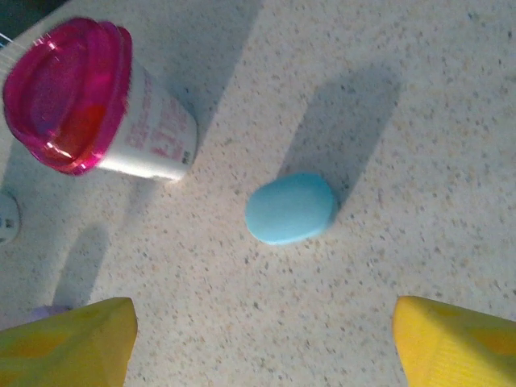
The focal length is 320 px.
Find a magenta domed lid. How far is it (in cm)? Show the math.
Position in the image: (101, 101)
Opposite edges: (35, 156), (102, 22)
Apparent size = √((102 − 35)² + (156 − 22)²) = 150 px
Real size ≈ 8.9 cm
Distance = focal length × real size / apparent size = 320 × 8.9 / 150 = 19.0 cm
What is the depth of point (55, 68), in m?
0.183
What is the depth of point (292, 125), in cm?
23.7
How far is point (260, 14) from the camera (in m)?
0.272
